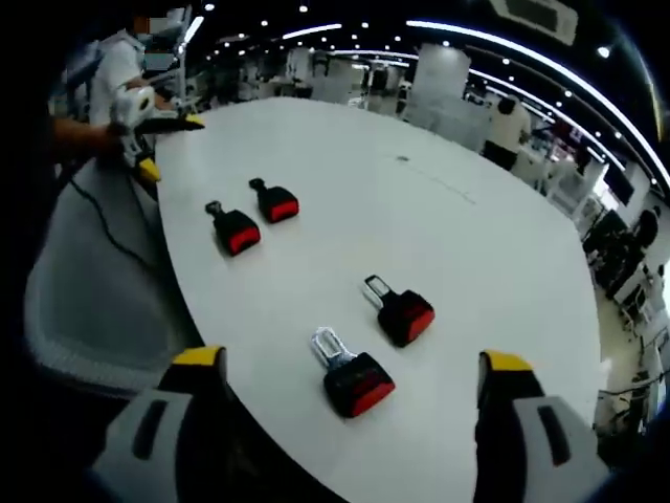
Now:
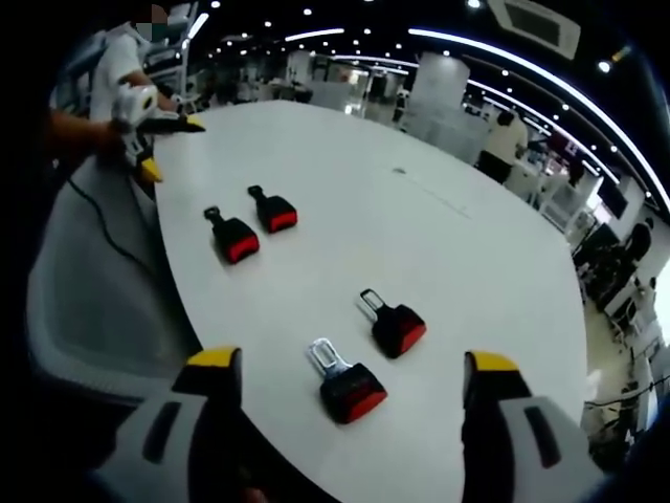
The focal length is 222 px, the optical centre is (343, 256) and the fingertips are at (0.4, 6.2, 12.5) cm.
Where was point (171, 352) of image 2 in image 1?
[173, 345]
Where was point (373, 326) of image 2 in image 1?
[379, 313]
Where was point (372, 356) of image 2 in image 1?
[378, 345]
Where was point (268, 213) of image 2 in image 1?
[269, 203]
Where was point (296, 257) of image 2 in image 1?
[298, 246]
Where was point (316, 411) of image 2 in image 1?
[320, 404]
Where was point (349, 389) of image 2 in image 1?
[354, 380]
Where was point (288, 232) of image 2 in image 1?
[290, 221]
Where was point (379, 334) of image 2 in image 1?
[385, 322]
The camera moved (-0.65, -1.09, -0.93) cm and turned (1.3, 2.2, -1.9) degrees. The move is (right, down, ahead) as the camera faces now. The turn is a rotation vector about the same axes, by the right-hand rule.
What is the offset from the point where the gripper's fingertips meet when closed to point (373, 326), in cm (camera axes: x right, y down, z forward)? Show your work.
Same point in image 1: (379, 313)
Lens distortion: small
With the camera's turn undone = (379, 313) rotated by (-1.3, -2.2, 1.9) degrees = (369, 319)
Shift in y = 319 - 326 = -7 px, too small to triangulate
Depth by eye ~ 24.2 cm
Right of the camera ~ 3.4 cm
Down from the camera ~ 8.0 cm
From the fingertips = (right, down, depth) - fingertips = (3.4, 8.0, 24.2) - (0.4, 6.2, 12.5) = (3.0, 1.8, 11.7) cm
Is that point where the fingertips would close? no
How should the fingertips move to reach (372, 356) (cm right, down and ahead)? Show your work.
Same point in image 1: (378, 345)
Lens distortion: small
With the camera's turn undone = (378, 345) rotated by (-1.3, -2.2, 1.9) degrees = (367, 351)
Shift in x = 367 - 372 = -5 px, too small to triangulate
Depth by eye ~ 22.6 cm
Right of the camera ~ 3.2 cm
Down from the camera ~ 11.1 cm
From the fingertips = (right, down, depth) - fingertips = (3.2, 11.1, 22.6) - (0.4, 6.2, 12.5) = (2.8, 4.9, 10.1) cm
Is that point where the fingertips would close? no
